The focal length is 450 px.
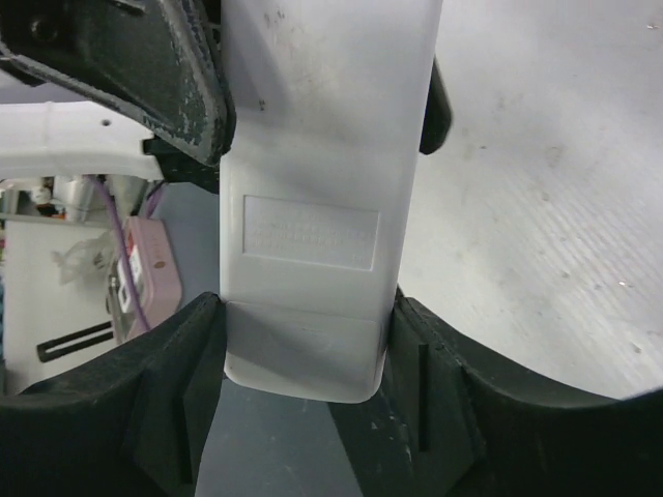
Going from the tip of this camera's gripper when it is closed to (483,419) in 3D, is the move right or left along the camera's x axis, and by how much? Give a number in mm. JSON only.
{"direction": "right", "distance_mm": 31}

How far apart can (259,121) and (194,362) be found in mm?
61

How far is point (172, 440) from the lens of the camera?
0.090m

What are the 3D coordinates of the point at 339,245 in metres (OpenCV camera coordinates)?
(0.002, -0.001, 0.124)

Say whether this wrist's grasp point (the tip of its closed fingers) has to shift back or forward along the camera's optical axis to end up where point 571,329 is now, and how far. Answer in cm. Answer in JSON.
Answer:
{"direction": "forward", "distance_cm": 10.8}

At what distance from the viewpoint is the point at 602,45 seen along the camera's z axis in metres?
0.253

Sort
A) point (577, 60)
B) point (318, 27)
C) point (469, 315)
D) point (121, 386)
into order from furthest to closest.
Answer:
point (469, 315)
point (577, 60)
point (318, 27)
point (121, 386)

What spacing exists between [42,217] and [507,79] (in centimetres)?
229.6

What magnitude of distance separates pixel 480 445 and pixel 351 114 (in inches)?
3.03

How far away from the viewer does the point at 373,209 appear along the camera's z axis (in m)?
0.120

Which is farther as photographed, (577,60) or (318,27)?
(577,60)

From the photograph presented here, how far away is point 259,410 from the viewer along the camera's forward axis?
0.507 meters

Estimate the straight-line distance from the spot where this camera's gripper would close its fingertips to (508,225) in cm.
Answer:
18.9

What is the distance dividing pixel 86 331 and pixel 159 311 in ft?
5.149

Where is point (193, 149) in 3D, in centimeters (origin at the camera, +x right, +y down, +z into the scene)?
(-2.8, -2.0, 9.1)

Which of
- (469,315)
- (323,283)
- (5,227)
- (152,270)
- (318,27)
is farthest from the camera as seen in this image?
(5,227)

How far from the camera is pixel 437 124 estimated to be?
13.7 cm

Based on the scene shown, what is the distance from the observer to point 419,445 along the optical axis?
0.354 feet

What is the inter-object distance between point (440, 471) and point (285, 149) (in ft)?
0.266

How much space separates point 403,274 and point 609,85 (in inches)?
7.13

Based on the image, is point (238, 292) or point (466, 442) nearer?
point (466, 442)

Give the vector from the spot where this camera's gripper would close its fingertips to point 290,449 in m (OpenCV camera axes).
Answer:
(-0.034, 0.187, 0.307)

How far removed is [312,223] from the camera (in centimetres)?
12.2

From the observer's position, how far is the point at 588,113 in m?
0.257

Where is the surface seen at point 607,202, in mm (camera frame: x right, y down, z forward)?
(149, -25, 247)

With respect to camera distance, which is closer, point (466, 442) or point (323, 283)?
point (466, 442)

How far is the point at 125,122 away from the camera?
0.367 metres
